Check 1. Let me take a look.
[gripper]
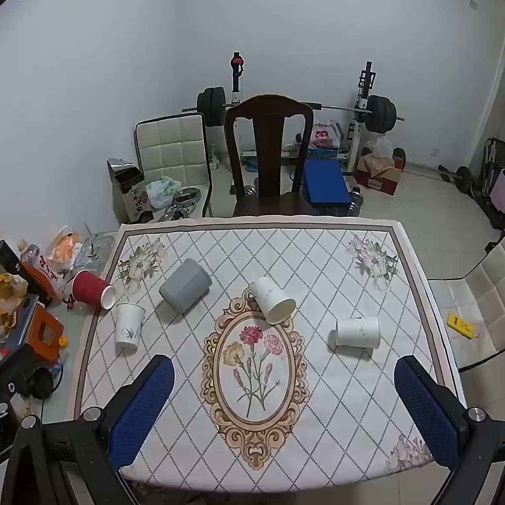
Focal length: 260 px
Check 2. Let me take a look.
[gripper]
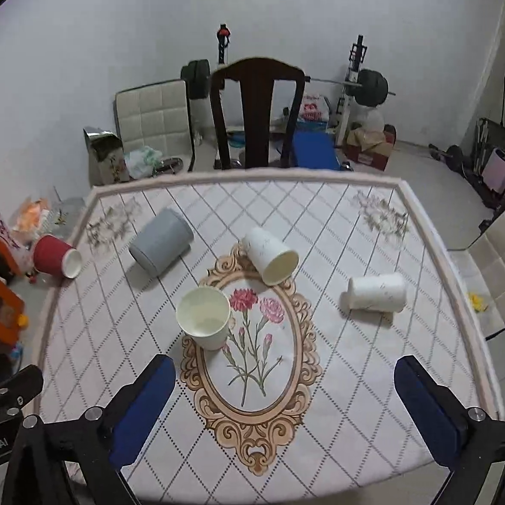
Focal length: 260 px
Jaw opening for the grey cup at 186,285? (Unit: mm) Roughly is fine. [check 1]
110 mm
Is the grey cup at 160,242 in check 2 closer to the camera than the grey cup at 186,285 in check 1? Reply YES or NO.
YES
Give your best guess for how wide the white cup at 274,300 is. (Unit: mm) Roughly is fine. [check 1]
64 mm
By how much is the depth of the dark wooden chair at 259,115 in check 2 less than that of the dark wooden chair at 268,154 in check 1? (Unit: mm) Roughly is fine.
164 mm
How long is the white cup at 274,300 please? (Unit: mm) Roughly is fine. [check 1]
106 mm
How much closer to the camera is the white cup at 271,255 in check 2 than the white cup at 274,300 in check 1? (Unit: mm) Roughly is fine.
118 mm
